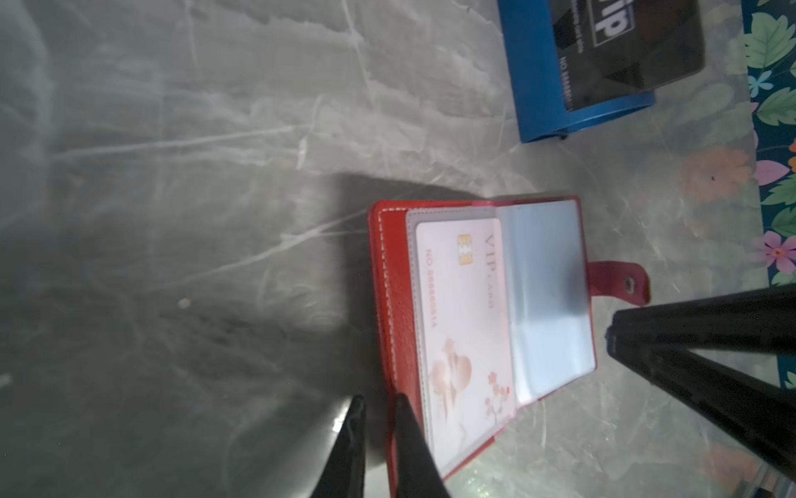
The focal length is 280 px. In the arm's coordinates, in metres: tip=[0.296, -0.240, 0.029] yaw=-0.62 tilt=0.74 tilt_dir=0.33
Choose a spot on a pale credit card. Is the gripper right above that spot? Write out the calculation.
Pale credit card: at (462, 338)
Spot straight below the gripper: (367, 390)
Gap right in the image ~ 0.036 m
Gap up in the image ~ 0.017 m
Image right, in the arm's axes = (cos(yaw), sin(yaw)) = (cos(-0.62), sin(-0.62)) = (0.814, -0.581)
Image up, in the arm's axes = (-sin(yaw), cos(yaw)) = (0.581, 0.814)
Move = gap right * image right + gap up * image up = 0.036 * (0.814, -0.581) + 0.017 * (0.581, 0.814) = (0.039, -0.007) m
New position = tip + move = (0.296, -0.240) + (0.039, -0.007) = (0.335, -0.247) m
Length of the move = sqrt(0.039**2 + (-0.007)**2) = 0.040 m
Lined up (within 0.02 m)? 0.040 >= 0.02, so no
